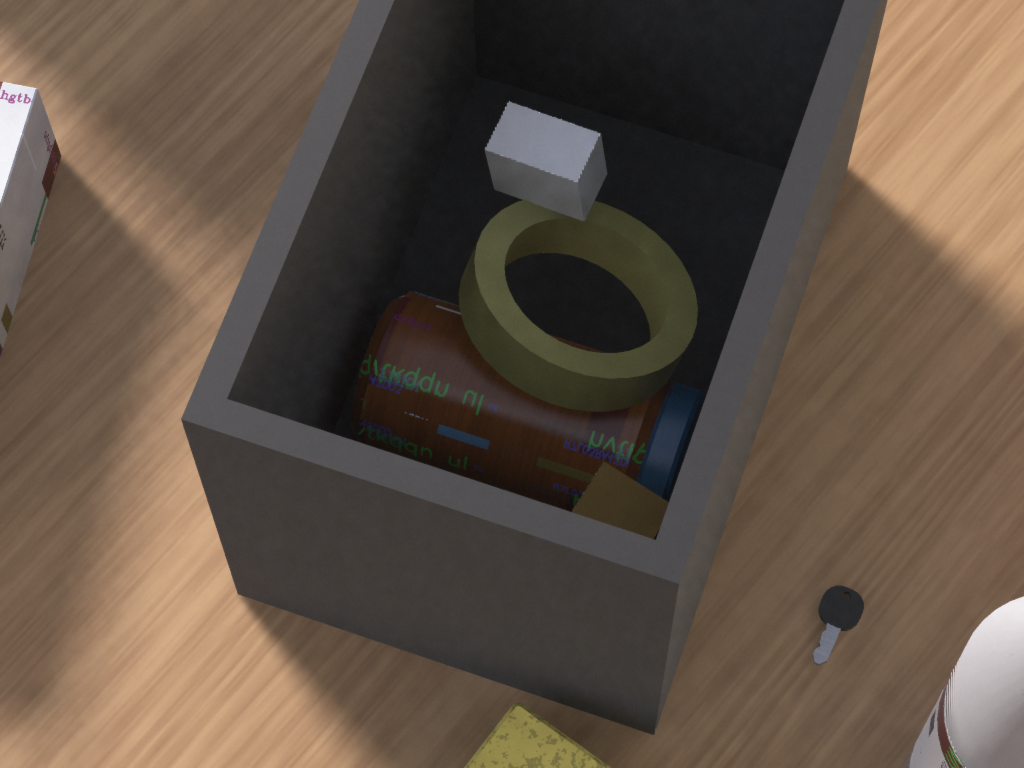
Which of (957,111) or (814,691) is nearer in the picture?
(814,691)

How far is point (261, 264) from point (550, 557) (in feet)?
0.530

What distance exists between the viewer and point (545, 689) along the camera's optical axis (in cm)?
121.8

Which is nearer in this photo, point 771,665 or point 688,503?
point 688,503

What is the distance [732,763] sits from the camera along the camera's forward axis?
122.0 centimetres

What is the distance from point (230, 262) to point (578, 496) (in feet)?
0.729

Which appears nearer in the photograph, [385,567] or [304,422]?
[385,567]

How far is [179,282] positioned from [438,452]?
174mm

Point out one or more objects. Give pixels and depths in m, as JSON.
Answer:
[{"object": "jar", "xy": [500, 423], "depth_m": 1.204}, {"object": "key", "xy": [836, 618], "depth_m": 1.241}]

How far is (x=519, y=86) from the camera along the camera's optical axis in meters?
1.342

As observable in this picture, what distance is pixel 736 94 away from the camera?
1.275 m

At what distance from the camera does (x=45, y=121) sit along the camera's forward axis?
1.294 metres

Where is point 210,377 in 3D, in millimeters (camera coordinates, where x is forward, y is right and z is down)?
(1053, -116, -2)

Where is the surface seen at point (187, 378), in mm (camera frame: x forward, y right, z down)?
(1291, -153, -3)

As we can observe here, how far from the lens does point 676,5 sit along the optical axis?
1.220 meters

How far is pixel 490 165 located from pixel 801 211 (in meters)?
0.178

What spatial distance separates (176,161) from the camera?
133.3 centimetres

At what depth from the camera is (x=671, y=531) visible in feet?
3.374
